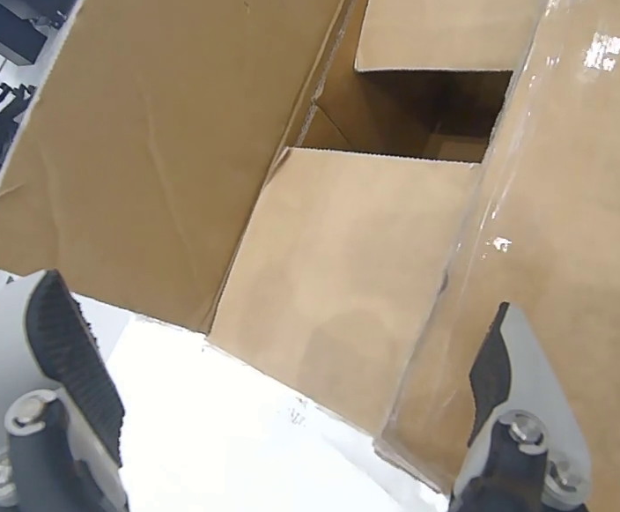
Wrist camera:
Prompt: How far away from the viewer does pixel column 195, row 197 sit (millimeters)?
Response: Roughly 228 millimeters.

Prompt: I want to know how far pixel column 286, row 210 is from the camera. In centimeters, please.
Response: The camera is 24.0 centimeters from pixel column 286, row 210.

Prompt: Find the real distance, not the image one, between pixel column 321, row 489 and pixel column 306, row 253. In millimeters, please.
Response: That's roughly 223 millimeters.

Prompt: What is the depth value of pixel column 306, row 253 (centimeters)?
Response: Somewhere near 22.3 centimeters.

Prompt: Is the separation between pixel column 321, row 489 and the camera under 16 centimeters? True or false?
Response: False.

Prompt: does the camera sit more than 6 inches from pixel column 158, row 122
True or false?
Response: True.

